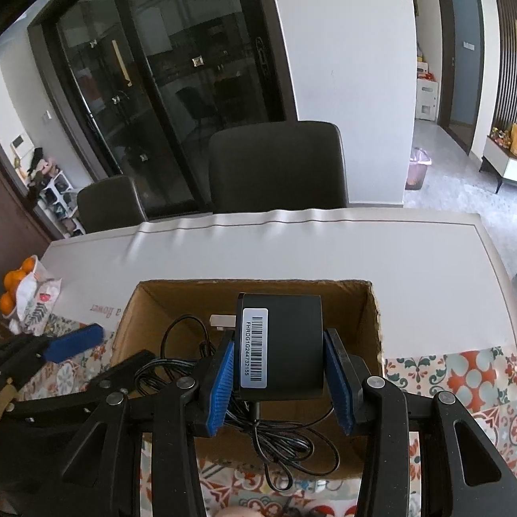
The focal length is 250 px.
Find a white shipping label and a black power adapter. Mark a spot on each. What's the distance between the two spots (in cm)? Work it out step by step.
White shipping label: pixel (255, 318), depth ~ 10.7 cm
Black power adapter: pixel (279, 352), depth ~ 10.4 cm
Difference across the image ~ 1.8 cm
Depth difference = 10.7 - 10.4 = 0.3 cm
Distance = sqrt(difference across the image**2 + depth difference**2) = sqrt(1.8**2 + 0.3**2) = 1.8 cm
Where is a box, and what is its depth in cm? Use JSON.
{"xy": [350, 308], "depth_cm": 21.4}
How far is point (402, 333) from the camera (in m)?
0.295
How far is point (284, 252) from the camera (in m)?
0.413
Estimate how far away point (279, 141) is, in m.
0.534
